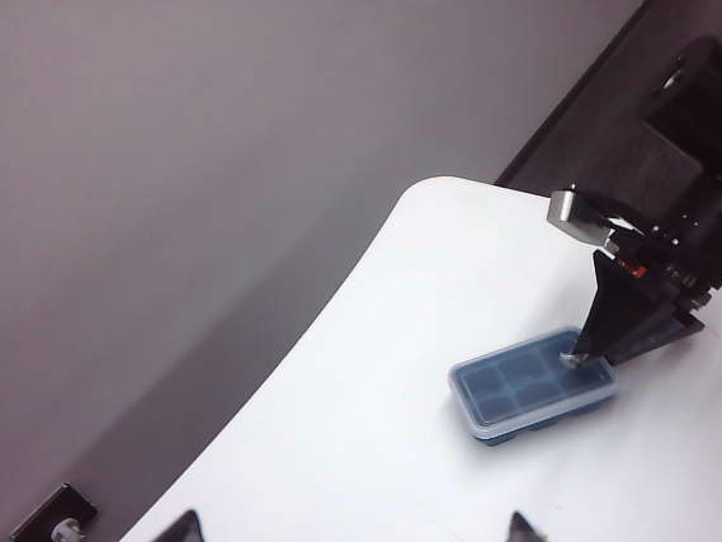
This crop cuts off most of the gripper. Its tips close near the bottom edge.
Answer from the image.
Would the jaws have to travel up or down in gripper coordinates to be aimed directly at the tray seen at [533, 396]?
down

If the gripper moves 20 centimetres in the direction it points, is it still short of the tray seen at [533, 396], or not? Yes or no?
yes

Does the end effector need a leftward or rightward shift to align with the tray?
right

